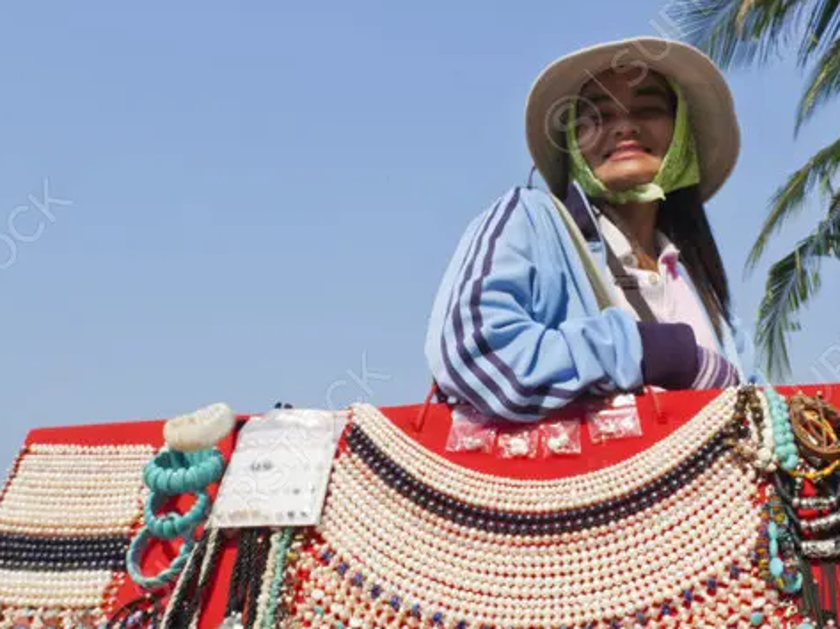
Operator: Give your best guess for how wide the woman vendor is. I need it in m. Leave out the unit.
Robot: 0.34
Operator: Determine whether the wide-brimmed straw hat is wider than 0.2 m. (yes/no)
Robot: yes
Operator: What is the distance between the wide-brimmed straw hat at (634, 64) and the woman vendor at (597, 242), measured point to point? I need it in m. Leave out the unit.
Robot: 0.28
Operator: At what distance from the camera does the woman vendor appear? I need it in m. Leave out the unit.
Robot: 1.49
